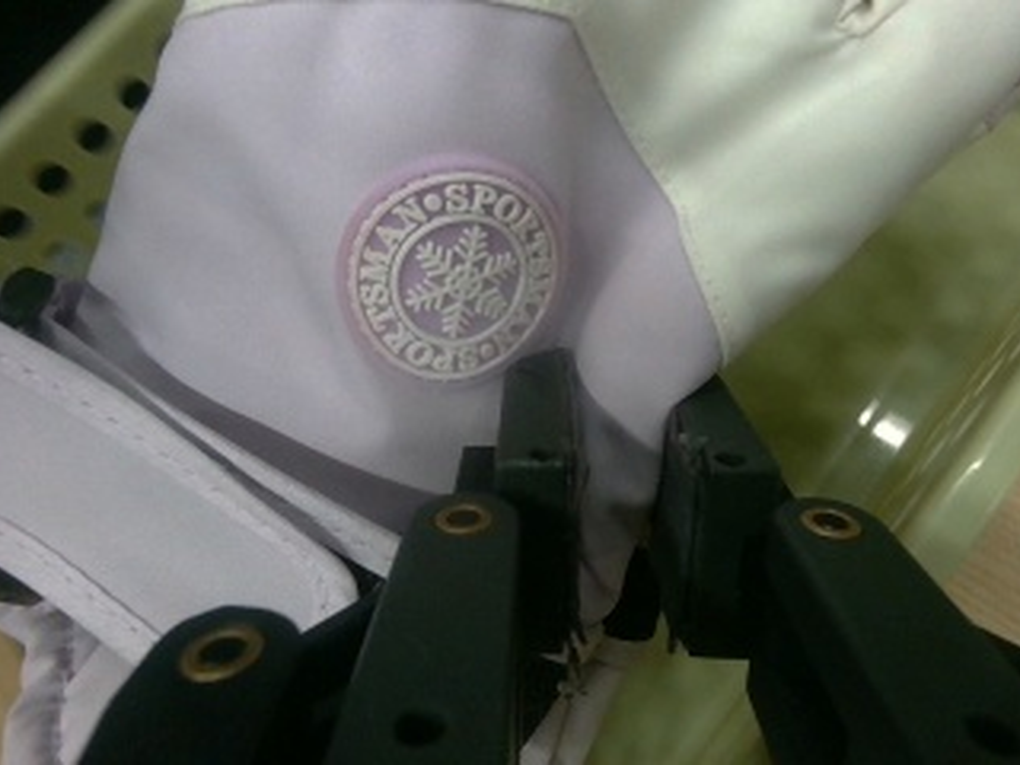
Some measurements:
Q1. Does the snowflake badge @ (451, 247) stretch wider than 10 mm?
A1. Yes

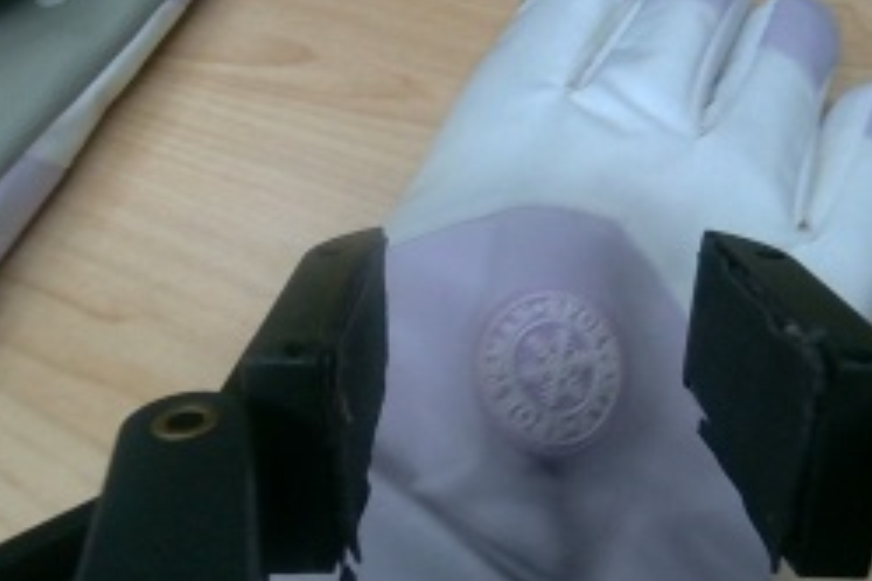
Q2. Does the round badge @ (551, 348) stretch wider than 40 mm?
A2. No

